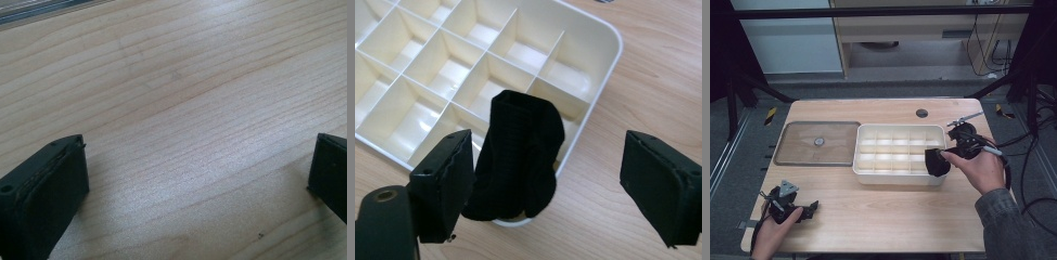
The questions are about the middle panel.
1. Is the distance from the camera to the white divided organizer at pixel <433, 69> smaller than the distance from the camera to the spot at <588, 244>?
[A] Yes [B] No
B
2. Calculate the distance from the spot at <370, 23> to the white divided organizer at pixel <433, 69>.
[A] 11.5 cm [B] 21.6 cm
A
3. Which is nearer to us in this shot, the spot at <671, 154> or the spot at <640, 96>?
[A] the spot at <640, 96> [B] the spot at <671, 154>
B
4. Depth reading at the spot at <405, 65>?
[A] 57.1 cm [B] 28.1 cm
B
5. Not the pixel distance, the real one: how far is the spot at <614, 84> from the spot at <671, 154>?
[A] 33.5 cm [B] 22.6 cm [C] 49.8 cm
B
